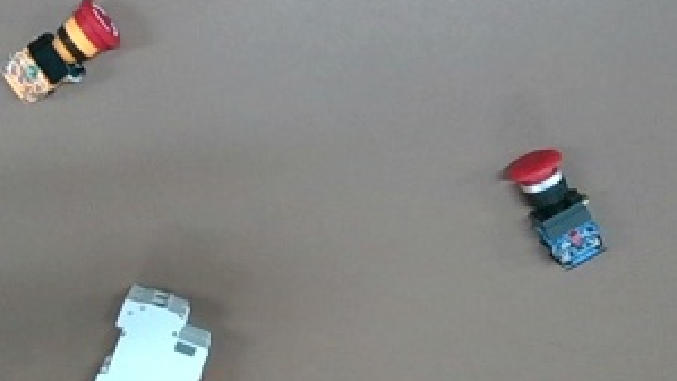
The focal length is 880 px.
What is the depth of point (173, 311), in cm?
60.0
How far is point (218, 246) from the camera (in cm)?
62.6
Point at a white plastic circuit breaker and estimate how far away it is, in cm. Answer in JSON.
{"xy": [157, 361], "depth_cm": 59.8}
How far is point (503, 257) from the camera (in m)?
0.628
